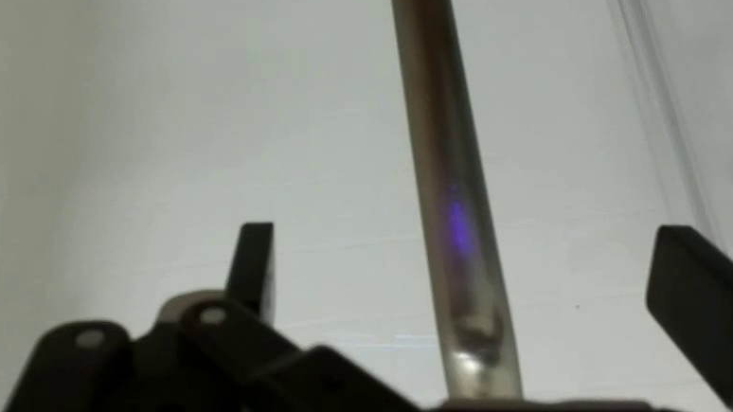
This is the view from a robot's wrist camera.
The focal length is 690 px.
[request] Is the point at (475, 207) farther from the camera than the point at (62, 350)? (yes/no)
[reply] yes
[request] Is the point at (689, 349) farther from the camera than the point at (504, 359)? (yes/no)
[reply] no
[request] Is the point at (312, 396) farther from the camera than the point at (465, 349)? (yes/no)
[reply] no
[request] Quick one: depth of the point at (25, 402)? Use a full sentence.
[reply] The camera sees the point at (25, 402) at a depth of 9.4 cm.
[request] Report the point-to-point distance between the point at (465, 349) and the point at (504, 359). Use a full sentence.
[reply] Between the point at (465, 349) and the point at (504, 359), the distance is 0.9 cm.
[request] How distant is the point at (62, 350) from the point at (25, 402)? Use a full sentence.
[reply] Measured in 3D, the distance from the point at (25, 402) to the point at (62, 350) is 1.1 cm.
